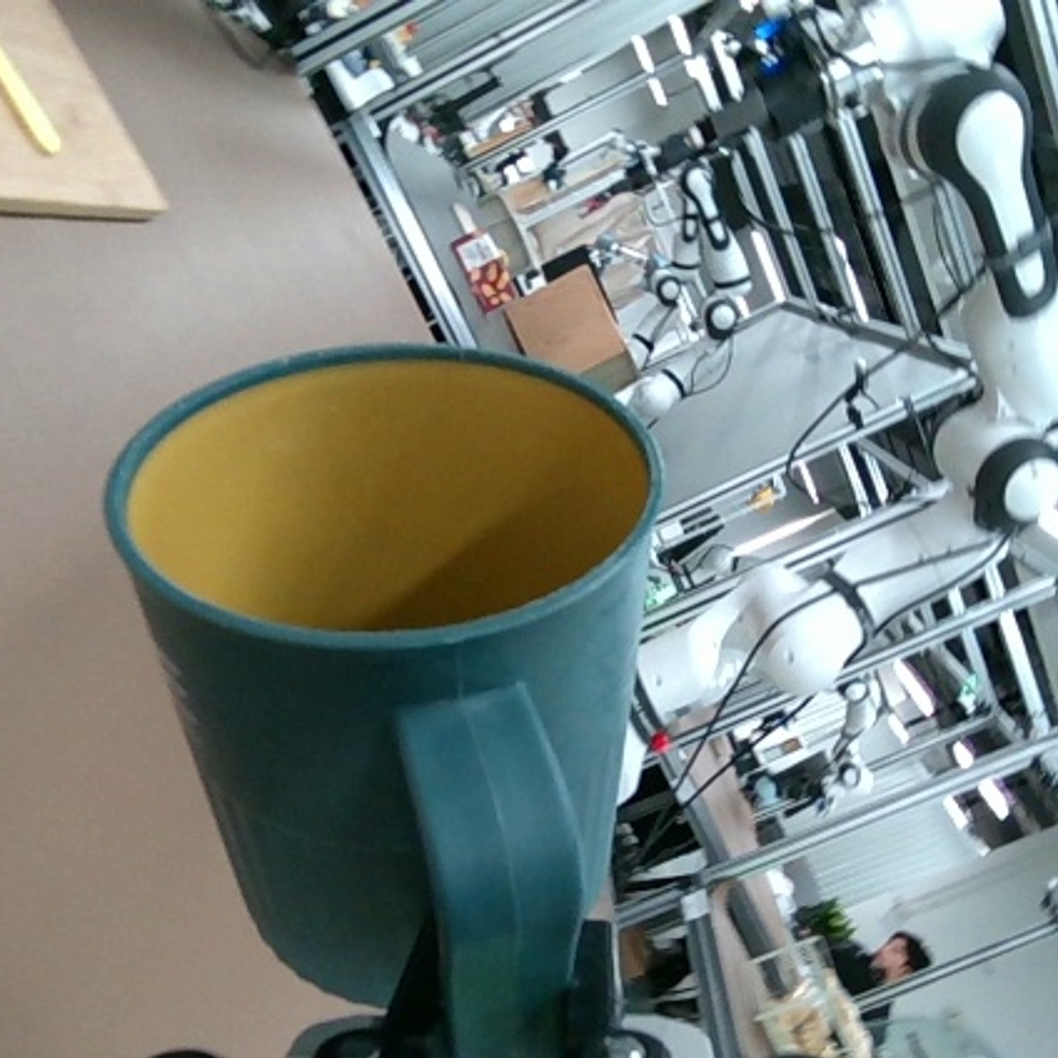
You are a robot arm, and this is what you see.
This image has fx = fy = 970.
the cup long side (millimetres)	106
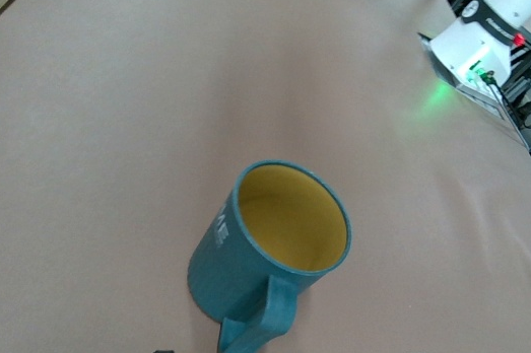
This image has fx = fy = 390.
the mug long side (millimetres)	118
